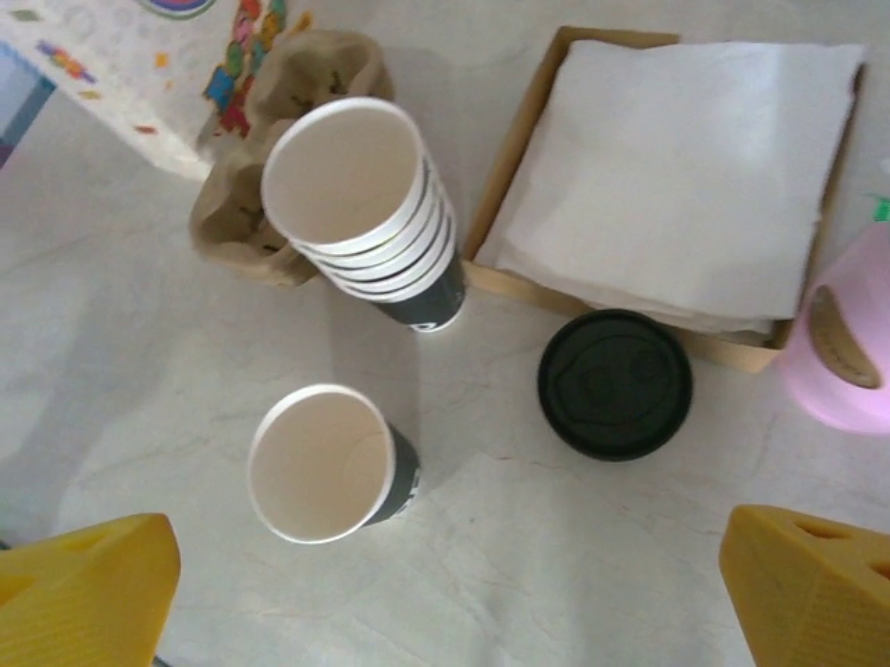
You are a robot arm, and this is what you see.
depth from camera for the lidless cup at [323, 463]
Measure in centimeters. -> Approximately 38.5 cm.
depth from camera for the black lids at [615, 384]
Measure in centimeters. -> Approximately 30.9 cm.
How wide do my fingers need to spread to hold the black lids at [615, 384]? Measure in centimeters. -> That'd be about 8.7 cm.
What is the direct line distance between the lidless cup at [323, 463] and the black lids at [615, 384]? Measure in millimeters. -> Approximately 206 mm.
